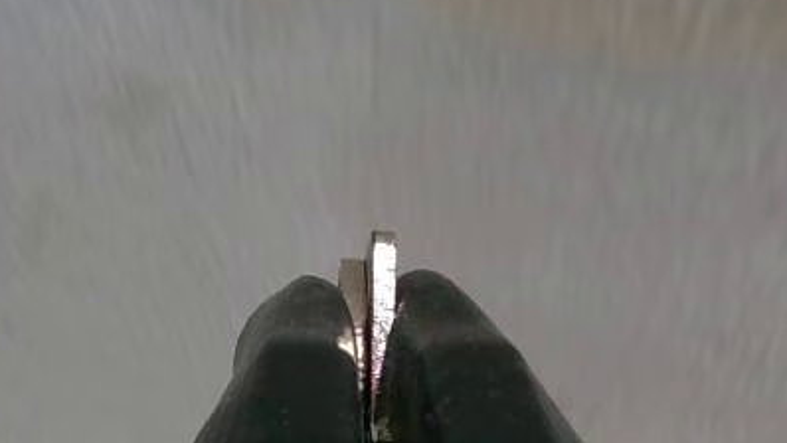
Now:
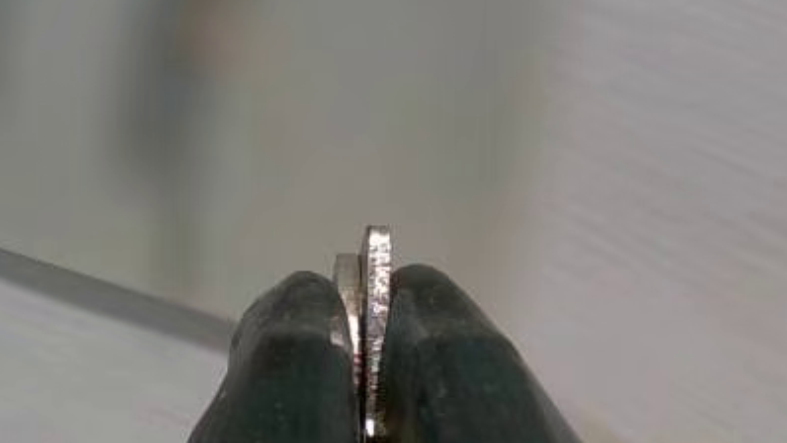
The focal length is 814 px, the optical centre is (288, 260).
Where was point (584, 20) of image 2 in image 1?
out of view
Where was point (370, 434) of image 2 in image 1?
moved
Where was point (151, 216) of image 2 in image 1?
out of view
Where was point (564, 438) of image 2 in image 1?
on the gripper
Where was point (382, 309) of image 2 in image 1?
moved
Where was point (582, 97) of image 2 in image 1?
out of view
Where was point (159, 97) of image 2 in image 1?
out of view
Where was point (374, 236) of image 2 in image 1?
moved
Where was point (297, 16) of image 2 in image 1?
out of view
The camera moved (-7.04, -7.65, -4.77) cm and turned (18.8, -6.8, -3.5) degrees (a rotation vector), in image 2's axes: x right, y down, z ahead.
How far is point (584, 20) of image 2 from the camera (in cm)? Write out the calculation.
Same point in image 1: out of view, so can't triangulate
Depth ≈ 15.6 cm
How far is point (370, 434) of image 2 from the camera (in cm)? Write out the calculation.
Same point in image 1: it moved, so can't triangulate
Depth ≈ 8.5 cm
